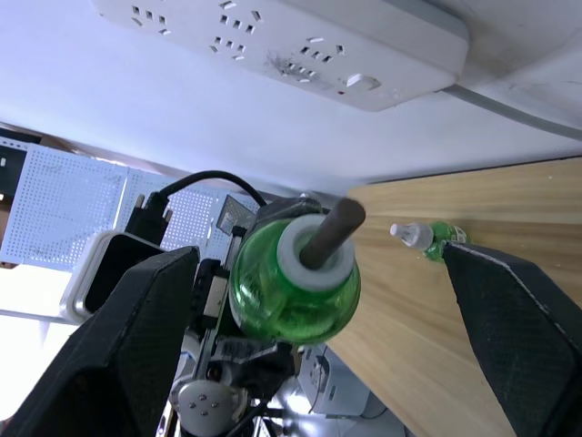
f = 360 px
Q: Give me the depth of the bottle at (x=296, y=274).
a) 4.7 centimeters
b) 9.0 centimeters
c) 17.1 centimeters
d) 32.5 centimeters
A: b
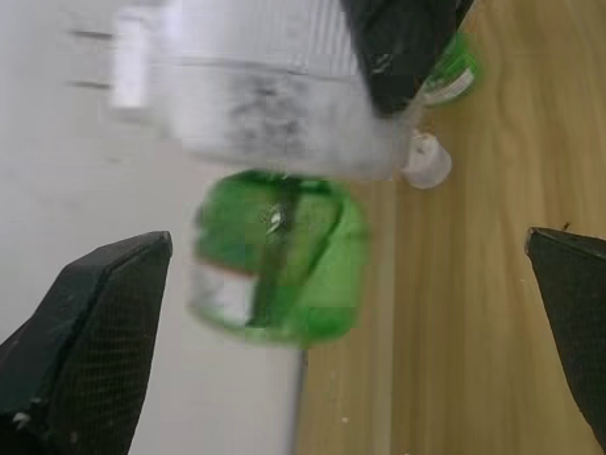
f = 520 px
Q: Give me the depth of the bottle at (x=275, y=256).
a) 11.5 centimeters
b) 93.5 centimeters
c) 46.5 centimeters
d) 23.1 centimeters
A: a
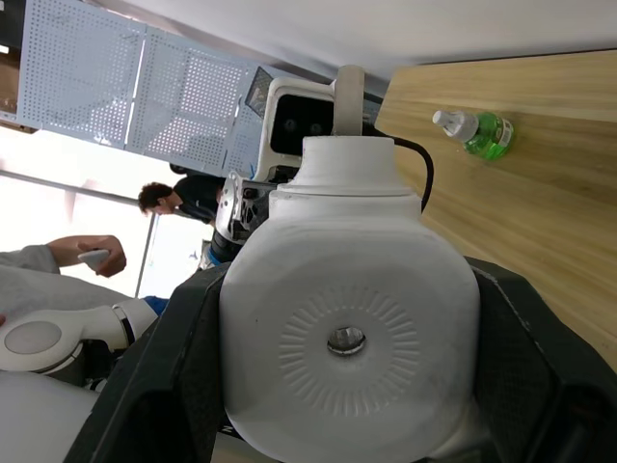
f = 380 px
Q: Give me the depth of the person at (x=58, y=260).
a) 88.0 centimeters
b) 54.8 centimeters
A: a
